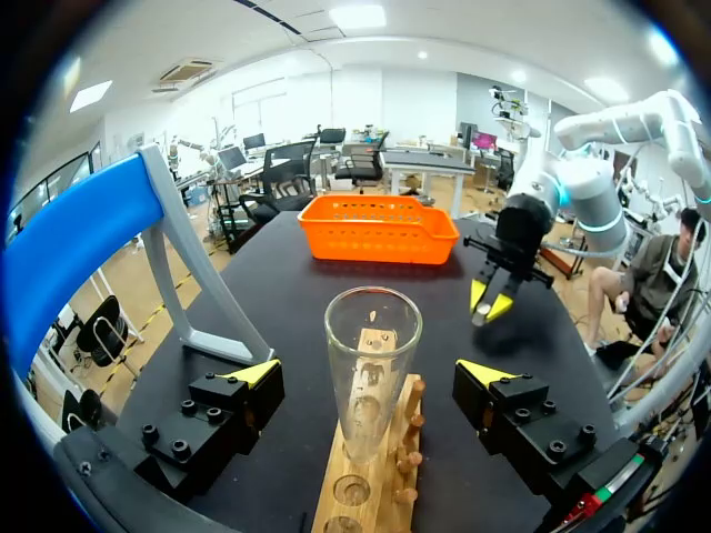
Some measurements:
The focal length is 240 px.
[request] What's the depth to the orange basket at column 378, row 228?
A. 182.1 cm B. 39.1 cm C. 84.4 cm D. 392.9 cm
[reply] B. 39.1 cm
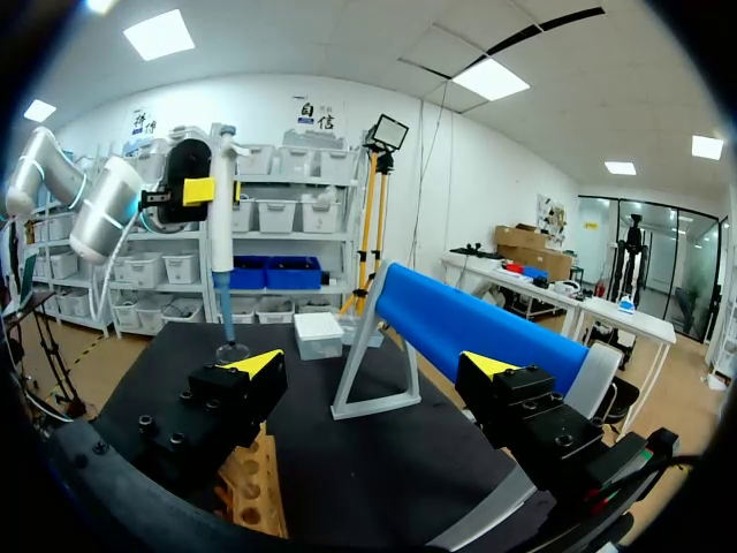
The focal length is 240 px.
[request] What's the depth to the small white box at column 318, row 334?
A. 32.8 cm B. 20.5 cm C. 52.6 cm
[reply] C. 52.6 cm
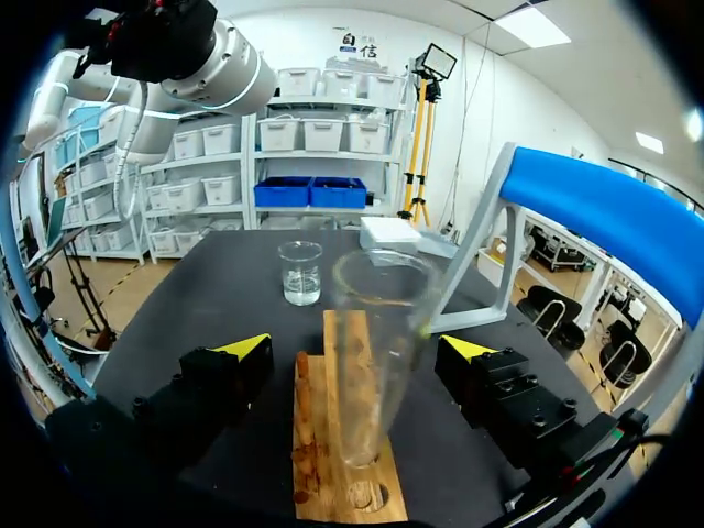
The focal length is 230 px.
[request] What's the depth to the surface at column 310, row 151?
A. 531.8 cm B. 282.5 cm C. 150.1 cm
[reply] C. 150.1 cm
